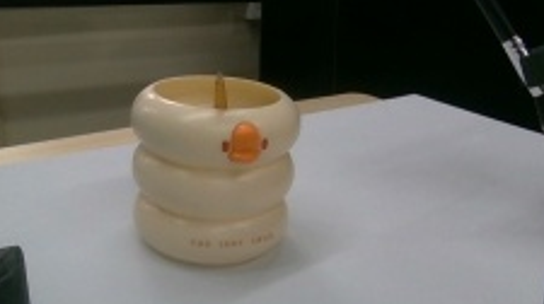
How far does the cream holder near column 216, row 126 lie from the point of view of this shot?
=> 28.0 centimeters
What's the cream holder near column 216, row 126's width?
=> 9.7 centimeters
